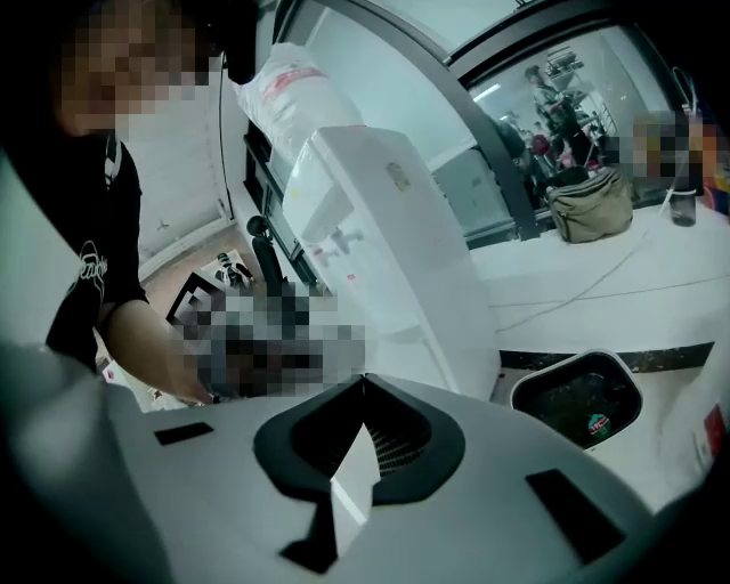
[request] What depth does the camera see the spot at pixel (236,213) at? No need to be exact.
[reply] About 97 inches
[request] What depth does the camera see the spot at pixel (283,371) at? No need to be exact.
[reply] About 5 inches
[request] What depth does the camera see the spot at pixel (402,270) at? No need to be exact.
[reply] About 11 inches
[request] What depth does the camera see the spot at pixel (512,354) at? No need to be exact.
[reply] About 19 inches
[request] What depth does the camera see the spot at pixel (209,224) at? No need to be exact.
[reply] About 94 inches
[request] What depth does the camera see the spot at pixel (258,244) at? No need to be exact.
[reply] About 39 inches
